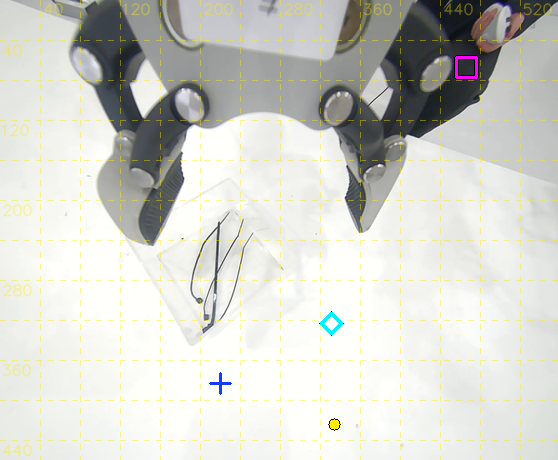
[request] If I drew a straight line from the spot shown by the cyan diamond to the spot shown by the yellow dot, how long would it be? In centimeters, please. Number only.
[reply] 6.7
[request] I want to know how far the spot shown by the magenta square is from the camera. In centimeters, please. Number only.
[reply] 54.0
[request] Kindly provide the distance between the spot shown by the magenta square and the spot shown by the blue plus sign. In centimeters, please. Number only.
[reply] 94.0
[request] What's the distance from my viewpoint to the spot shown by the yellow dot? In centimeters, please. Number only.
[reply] 14.0
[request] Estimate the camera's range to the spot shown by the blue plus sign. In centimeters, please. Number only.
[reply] 14.5
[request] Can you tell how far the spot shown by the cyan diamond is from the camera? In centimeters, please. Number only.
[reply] 16.5
